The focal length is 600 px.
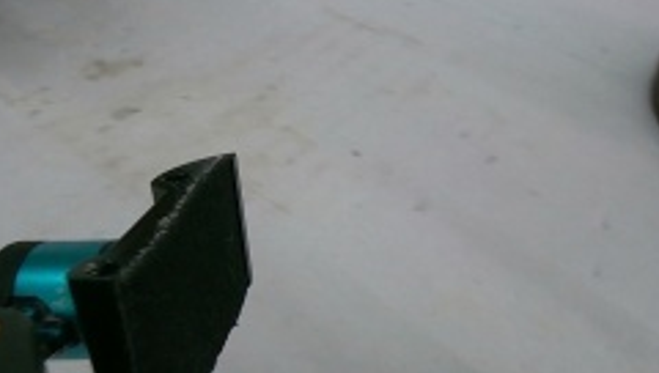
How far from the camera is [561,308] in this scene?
0.497 feet

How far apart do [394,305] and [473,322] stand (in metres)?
0.021

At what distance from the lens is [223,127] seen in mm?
213

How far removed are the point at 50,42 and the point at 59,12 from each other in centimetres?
2.4

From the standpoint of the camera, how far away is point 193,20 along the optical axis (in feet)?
0.873

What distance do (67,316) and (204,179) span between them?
0.028 meters

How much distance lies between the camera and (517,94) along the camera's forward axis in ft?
0.715

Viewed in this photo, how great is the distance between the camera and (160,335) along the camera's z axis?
7.9 cm

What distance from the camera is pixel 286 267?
6.62 inches

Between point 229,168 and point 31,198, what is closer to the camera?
point 229,168

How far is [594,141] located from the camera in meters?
0.197

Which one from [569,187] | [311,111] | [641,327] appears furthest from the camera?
[311,111]

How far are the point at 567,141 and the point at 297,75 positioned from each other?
0.337 feet

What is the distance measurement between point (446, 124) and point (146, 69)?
116 mm

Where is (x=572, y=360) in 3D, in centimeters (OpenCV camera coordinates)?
(6.1, 4.4, 14.1)

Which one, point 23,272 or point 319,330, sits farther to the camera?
point 319,330

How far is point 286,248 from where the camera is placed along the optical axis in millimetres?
174

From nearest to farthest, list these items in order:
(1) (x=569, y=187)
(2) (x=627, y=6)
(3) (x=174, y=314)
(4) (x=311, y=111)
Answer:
(3) (x=174, y=314), (1) (x=569, y=187), (4) (x=311, y=111), (2) (x=627, y=6)

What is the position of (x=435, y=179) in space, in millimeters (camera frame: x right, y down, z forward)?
(34, -2, 189)

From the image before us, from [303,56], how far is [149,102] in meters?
0.060

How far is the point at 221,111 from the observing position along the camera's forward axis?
22.0 centimetres

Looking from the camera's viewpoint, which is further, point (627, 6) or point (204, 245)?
point (627, 6)

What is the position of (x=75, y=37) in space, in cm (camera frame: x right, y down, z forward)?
(-10.0, -6.0, 26.0)
